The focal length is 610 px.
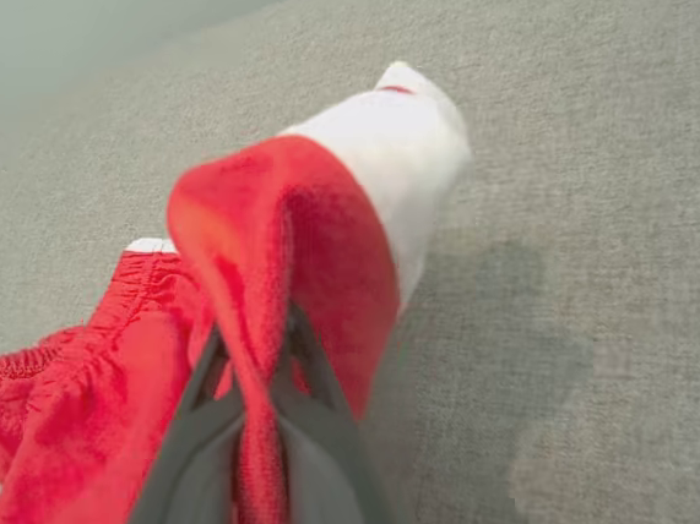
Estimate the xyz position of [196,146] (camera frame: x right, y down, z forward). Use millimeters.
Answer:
(-74, -56, 286)

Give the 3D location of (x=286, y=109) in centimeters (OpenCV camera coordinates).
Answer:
(-2.8, -6.8, 26.9)

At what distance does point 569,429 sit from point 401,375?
45mm

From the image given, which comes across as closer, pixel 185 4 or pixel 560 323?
pixel 560 323

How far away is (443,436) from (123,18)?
0.728m

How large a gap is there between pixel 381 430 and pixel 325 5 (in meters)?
0.224

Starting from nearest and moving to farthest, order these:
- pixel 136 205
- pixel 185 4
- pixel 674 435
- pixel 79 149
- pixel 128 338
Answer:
pixel 674 435 < pixel 128 338 < pixel 136 205 < pixel 79 149 < pixel 185 4

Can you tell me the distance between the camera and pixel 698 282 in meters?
0.159

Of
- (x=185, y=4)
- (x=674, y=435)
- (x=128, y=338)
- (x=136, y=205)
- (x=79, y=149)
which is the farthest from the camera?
(x=185, y=4)

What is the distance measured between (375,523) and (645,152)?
15.4 centimetres

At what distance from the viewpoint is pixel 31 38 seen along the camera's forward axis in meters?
0.780

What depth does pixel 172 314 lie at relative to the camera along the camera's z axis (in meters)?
0.181

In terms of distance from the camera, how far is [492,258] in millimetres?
184

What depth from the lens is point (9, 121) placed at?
44.8 cm

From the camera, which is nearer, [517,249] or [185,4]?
[517,249]

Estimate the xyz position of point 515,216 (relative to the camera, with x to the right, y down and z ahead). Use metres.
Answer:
(0.047, -0.013, 0.188)

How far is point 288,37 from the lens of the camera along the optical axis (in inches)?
11.98

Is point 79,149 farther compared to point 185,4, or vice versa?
point 185,4

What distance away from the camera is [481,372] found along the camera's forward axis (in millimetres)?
168

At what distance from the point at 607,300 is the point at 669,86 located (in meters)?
0.071

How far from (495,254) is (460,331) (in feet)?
0.084

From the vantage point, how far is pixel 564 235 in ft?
0.588

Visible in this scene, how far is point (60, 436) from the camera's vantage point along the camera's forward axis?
162mm
